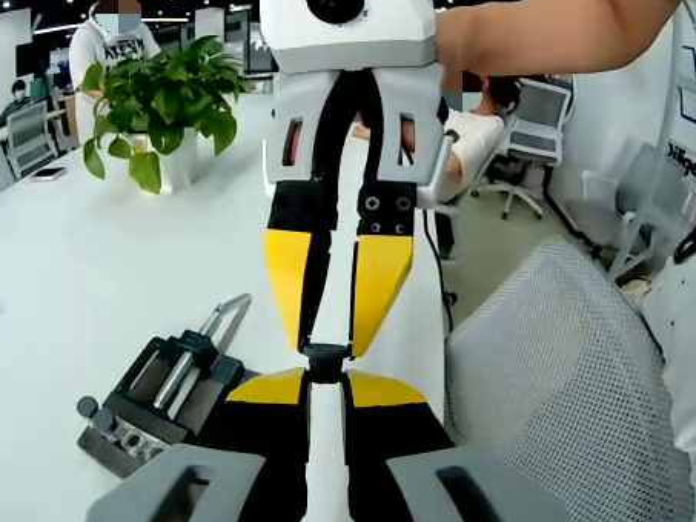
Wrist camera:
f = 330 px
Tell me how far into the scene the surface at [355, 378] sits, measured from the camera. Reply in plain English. Close to 0.107m.
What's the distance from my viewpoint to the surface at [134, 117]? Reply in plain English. 0.442m.
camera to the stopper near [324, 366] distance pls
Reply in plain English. Its depth is about 0.125m.
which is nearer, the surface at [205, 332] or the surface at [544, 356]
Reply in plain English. The surface at [544, 356], by the look of it.
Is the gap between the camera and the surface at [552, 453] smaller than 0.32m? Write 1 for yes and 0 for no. 1
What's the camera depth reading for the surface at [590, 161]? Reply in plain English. It's roughly 1.992m from the lens.
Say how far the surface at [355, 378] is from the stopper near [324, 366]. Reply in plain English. Approximately 0.022m.
